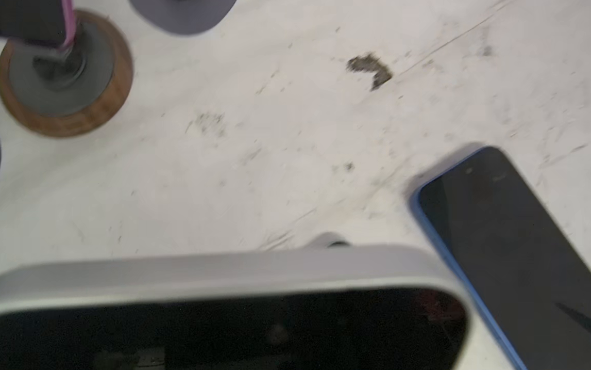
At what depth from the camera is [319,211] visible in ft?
0.77

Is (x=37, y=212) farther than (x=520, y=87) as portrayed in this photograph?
No

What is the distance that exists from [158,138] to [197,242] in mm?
74

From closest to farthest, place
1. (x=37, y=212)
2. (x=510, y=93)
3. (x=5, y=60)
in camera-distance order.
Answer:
(x=37, y=212), (x=5, y=60), (x=510, y=93)

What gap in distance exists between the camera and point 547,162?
0.908 ft

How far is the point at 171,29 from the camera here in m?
0.26

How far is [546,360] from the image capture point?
0.22 metres

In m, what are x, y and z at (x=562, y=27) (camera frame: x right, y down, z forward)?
(0.192, -0.106, 0.317)

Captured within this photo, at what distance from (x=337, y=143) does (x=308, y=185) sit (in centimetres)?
3.5

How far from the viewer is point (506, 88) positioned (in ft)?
0.95

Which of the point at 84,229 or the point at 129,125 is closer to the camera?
the point at 84,229

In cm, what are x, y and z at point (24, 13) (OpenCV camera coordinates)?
(-13.3, -7.9, 15.9)

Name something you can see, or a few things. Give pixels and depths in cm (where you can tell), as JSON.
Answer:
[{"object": "silver-rimmed phone", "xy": [208, 352]}, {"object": "blue-edged phone", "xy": [529, 283], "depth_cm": 23.6}]

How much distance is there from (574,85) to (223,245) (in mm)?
274

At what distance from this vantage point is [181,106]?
24.0cm

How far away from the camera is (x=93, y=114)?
8.64 inches

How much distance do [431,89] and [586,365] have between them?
183mm

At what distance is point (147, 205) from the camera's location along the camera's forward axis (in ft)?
0.70
